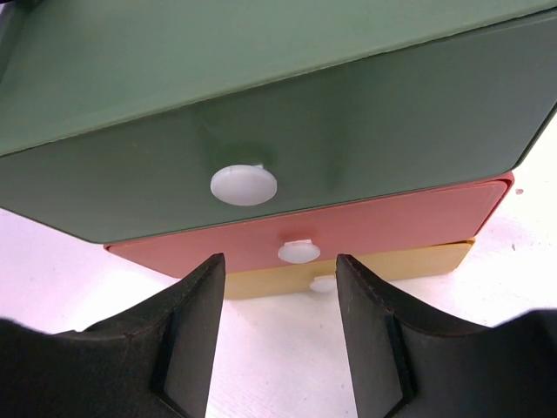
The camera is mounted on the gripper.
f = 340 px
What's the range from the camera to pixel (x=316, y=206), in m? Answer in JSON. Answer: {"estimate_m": 0.138}
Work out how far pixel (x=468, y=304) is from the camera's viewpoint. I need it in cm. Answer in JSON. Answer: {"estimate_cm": 24.2}
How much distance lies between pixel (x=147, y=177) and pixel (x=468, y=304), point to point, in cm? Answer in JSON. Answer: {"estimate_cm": 23.3}
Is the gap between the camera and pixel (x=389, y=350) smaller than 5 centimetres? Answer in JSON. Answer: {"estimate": false}
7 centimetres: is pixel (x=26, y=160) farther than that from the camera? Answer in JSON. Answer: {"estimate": true}
